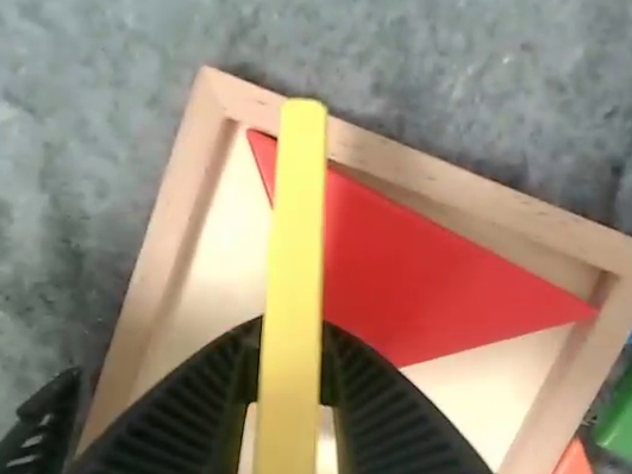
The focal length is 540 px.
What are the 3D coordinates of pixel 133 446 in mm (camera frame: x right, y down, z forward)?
(-28, 33, 84)

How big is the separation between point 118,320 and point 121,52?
73mm

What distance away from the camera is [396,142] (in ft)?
0.426

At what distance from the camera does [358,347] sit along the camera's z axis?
0.112m

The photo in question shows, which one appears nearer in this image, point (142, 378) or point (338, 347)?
point (338, 347)

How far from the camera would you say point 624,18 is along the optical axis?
0.128m

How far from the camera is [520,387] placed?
146mm

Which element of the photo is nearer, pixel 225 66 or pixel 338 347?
pixel 338 347

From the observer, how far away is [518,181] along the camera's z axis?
0.450 ft

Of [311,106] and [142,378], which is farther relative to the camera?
[142,378]

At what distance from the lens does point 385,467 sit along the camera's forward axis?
83 millimetres

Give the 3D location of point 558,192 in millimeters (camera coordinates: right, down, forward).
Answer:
(61, -11, 137)

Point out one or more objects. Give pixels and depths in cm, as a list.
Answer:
- square wooden tray (174, 213): 14.0 cm
- red triangle (413, 272): 13.8 cm

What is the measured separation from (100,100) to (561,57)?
0.381 ft

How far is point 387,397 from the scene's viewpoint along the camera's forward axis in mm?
98

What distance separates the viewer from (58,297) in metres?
0.154

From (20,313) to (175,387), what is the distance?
0.278 ft

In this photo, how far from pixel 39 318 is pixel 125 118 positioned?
6.4cm
